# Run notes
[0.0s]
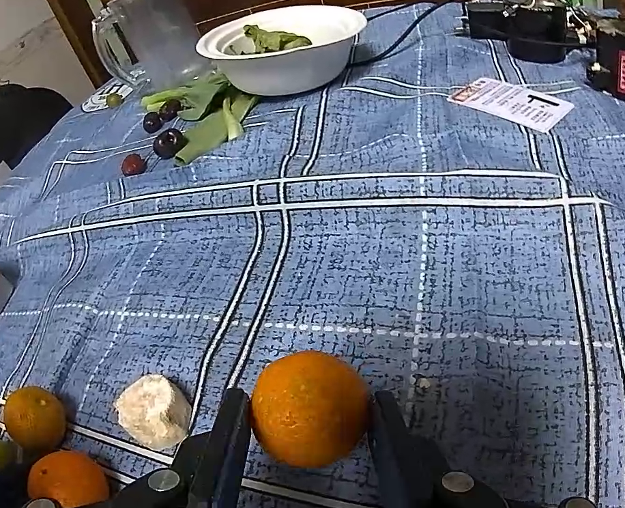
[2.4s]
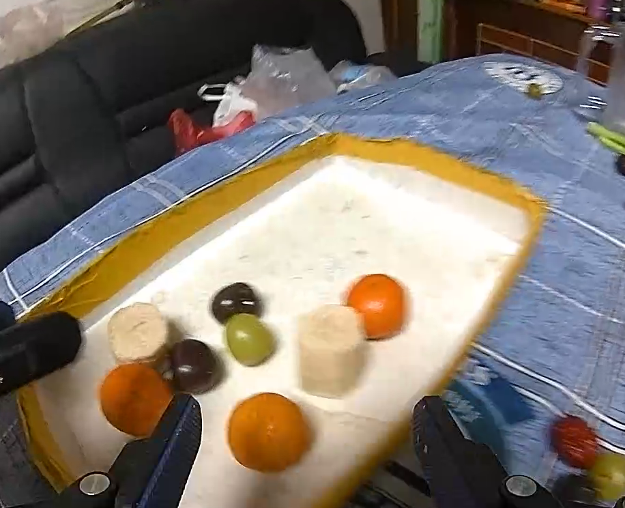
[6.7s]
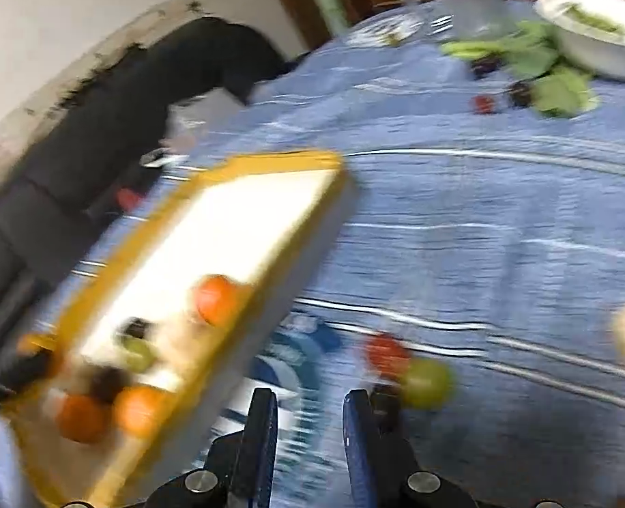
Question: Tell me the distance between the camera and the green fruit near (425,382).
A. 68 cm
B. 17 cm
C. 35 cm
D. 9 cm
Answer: B.

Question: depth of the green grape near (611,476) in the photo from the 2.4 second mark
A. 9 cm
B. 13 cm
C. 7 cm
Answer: B.

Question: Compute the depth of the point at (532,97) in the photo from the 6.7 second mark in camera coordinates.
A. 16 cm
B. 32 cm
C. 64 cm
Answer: B.

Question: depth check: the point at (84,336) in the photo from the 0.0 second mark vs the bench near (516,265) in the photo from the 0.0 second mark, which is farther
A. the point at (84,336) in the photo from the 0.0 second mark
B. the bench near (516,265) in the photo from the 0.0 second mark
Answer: A.

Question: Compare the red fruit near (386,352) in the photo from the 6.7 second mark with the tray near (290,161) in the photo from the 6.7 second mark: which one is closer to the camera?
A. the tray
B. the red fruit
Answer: B.

